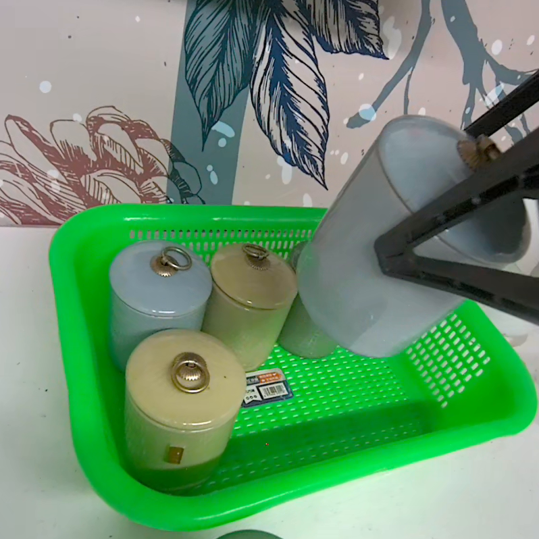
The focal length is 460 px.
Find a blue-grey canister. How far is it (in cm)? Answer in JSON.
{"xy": [159, 277], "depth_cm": 34.8}
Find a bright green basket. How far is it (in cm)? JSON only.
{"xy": [371, 415], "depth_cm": 44.6}
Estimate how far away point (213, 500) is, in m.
0.247
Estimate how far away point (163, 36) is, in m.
0.453
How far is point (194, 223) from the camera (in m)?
0.416
